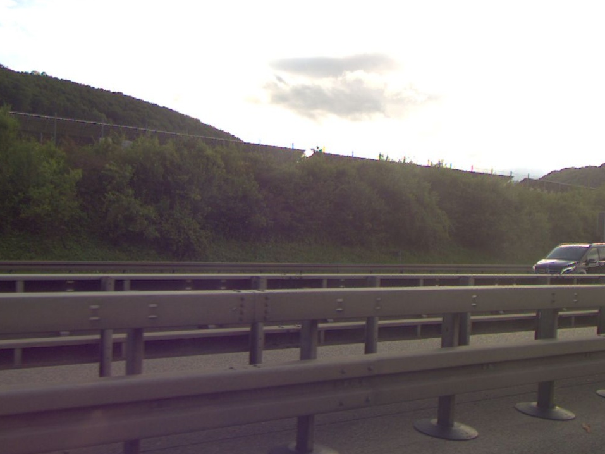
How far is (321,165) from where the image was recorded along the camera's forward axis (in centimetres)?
3482

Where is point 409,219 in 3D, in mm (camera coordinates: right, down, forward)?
(6098, -389, 36919)

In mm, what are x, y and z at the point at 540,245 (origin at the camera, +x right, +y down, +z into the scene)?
(16483, 1291, 45319)

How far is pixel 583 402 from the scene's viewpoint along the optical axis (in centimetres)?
613

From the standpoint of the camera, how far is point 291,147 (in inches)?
1675

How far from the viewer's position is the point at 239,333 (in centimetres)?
536

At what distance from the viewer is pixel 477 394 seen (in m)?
6.04

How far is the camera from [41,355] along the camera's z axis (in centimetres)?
442

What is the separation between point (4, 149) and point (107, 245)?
6464 millimetres

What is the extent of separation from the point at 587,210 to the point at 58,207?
3969cm

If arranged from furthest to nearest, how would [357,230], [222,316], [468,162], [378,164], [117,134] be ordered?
[468,162] → [378,164] → [357,230] → [117,134] → [222,316]

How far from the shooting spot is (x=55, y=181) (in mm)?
24419

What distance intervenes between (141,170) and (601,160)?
51430mm

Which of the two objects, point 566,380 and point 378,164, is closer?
point 566,380

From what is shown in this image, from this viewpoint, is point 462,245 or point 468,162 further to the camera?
point 468,162

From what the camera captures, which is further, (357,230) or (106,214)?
(357,230)

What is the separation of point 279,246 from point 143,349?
86.1ft

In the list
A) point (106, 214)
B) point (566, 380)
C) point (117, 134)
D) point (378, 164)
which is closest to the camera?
point (566, 380)

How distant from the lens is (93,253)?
24.9 meters

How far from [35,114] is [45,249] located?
11.2 meters

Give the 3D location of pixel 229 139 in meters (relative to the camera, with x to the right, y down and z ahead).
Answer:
(-4.74, -5.35, 39.63)

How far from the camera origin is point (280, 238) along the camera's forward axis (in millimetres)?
32298

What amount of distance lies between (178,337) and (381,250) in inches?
1206
